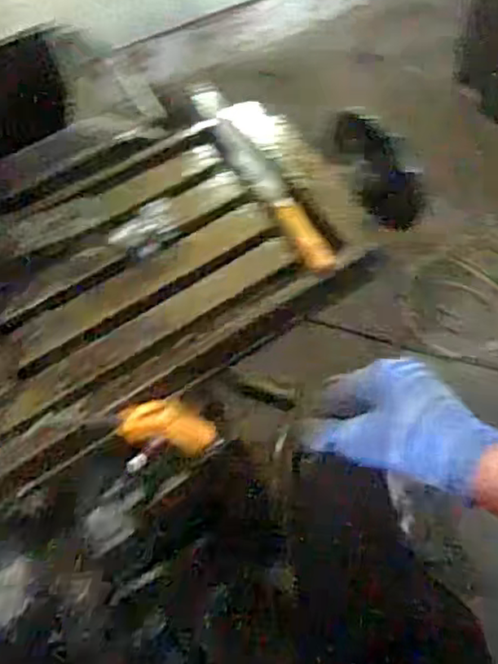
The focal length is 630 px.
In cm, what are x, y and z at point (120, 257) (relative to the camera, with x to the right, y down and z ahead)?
(-11.5, -7.5, 58.4)

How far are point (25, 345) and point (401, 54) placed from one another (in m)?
1.66

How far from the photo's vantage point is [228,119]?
2.259 feet

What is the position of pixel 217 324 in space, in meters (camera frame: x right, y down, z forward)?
(-0.026, -0.014, 0.585)

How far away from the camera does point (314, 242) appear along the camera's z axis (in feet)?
1.87

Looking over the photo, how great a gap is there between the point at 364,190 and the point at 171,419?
29.7 centimetres

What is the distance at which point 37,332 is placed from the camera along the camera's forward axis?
590 mm

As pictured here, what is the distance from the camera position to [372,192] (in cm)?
64.7

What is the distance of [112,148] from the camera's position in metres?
0.66

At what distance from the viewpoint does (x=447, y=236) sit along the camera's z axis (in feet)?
4.85

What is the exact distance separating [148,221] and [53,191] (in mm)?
100

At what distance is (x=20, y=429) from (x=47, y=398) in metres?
0.03

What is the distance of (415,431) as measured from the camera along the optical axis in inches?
16.61

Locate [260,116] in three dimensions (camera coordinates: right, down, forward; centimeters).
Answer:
(1.5, -26.2, 71.9)

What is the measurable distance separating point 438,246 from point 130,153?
99.5 centimetres

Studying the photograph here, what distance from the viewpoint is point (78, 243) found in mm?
613

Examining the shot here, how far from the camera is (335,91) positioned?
1.93 metres
